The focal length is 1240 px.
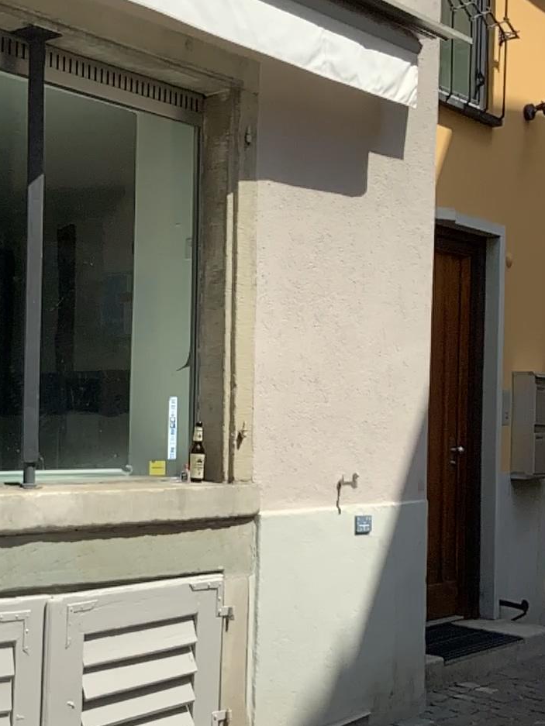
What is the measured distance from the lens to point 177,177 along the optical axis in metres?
4.92

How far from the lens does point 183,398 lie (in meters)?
4.89

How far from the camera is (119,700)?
429 centimetres

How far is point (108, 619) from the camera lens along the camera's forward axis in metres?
4.23

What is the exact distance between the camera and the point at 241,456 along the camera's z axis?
4884 millimetres

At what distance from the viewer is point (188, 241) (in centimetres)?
488

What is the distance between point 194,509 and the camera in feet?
15.1

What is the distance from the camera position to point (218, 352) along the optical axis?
4825mm
